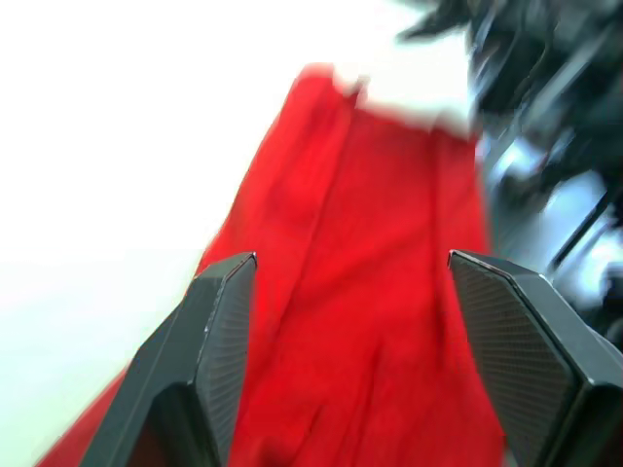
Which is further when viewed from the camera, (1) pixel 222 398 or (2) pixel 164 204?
(2) pixel 164 204

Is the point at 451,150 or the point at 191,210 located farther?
the point at 451,150

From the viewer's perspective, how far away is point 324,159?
30.6 centimetres

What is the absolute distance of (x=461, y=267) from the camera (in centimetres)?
9.4

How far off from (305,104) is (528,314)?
310 millimetres

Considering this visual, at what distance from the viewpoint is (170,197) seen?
25.2 centimetres

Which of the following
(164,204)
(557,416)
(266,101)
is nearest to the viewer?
(557,416)

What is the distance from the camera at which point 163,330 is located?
6.4 centimetres

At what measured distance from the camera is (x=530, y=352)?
64 mm

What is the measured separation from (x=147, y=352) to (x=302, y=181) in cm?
22.7

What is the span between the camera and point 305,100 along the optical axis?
348mm

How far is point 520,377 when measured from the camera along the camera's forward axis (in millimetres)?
67

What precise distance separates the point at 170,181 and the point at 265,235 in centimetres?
8.0

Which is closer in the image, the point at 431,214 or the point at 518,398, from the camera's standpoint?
the point at 518,398

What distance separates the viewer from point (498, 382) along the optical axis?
0.075 metres

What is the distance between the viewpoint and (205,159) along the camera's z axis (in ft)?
0.926

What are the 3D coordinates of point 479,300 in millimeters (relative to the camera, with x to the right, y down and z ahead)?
(37, 15, 84)

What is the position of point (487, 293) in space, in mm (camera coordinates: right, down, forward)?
(37, 13, 80)

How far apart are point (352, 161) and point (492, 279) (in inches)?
9.66

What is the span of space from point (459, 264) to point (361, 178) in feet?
0.695

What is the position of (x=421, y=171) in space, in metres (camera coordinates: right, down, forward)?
(0.091, -0.051, 0.322)

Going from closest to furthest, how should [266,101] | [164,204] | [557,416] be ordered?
[557,416] → [164,204] → [266,101]

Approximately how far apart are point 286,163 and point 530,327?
9.47 inches
